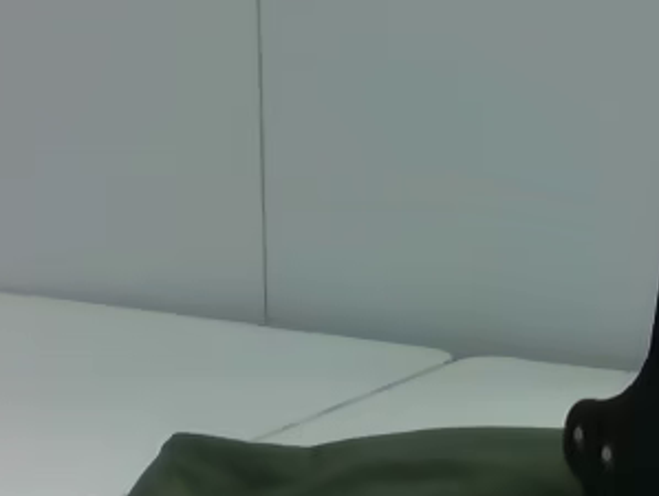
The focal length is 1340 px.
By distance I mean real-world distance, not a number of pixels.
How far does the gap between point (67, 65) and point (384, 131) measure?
12.20 inches

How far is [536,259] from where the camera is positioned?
96.3cm

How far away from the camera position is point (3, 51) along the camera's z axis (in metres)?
1.19

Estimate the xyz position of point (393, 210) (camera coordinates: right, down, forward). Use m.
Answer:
(0.048, -0.028, 1.016)

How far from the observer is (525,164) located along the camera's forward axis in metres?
0.96

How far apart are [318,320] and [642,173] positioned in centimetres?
28.7

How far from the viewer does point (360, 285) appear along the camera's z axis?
1.04 metres

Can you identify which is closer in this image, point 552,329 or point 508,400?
point 508,400

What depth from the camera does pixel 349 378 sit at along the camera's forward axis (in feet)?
2.92

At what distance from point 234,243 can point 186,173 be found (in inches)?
2.86

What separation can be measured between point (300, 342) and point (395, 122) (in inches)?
7.06

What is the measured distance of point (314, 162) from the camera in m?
1.04

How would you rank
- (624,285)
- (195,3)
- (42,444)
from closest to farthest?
(42,444) → (624,285) → (195,3)

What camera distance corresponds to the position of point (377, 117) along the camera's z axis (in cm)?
101.1

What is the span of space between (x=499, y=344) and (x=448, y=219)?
0.10 m

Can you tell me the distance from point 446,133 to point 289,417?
285 millimetres

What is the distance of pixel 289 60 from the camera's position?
3.422 feet

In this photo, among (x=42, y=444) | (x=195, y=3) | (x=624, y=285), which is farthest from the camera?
(x=195, y=3)

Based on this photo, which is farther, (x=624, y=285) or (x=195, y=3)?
(x=195, y=3)

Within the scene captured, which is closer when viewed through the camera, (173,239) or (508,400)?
(508,400)

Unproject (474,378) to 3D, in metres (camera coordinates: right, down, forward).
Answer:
(0.096, 0.086, 0.886)

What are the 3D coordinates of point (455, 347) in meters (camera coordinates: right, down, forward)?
(0.094, 0.075, 1.006)

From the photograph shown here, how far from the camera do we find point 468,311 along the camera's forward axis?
99.6 centimetres
